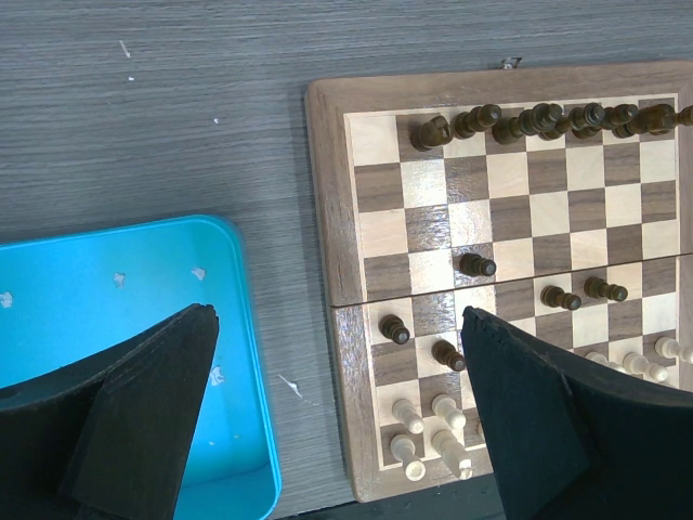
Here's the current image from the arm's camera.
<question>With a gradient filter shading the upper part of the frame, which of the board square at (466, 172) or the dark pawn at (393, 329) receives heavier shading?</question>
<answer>the board square</answer>
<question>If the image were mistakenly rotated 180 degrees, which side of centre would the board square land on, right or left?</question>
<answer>left</answer>
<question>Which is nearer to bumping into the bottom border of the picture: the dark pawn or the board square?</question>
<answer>the dark pawn</answer>
